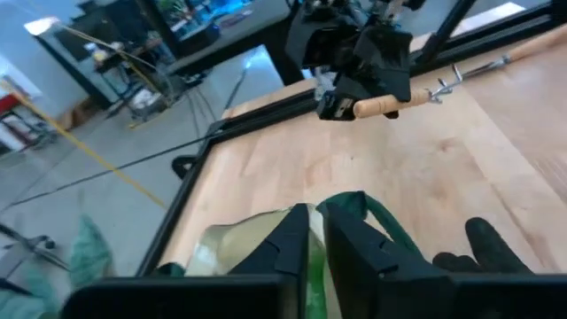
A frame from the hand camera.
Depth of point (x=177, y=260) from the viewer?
45.3 cm

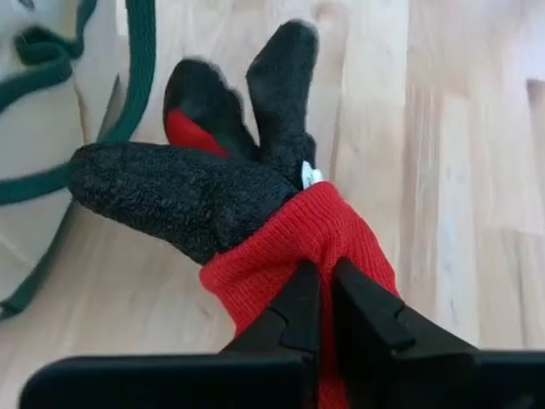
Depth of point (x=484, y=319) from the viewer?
19.9 cm

